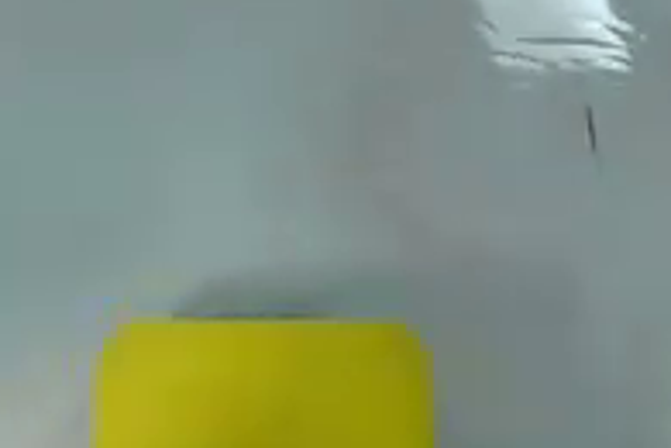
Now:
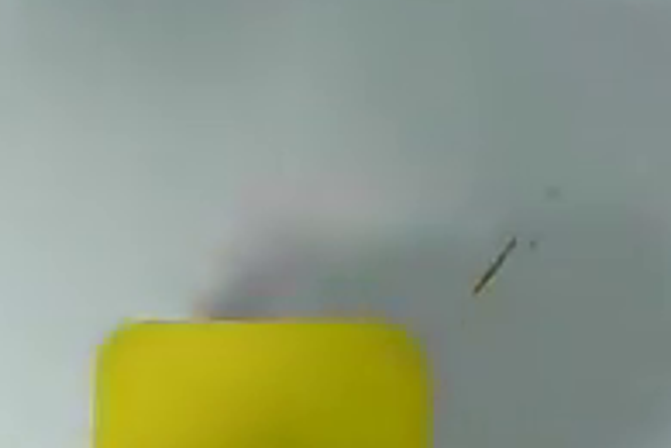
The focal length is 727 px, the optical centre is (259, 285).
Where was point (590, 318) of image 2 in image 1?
out of view
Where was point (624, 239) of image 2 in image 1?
out of view
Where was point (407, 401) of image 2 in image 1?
moved
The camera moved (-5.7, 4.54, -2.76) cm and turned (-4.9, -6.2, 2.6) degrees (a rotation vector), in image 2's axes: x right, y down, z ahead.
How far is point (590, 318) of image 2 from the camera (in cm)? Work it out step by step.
In image 1: out of view, so can't triangulate
Depth ≈ 15.3 cm
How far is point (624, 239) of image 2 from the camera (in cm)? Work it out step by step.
In image 1: out of view, so can't triangulate
Depth ≈ 15.4 cm
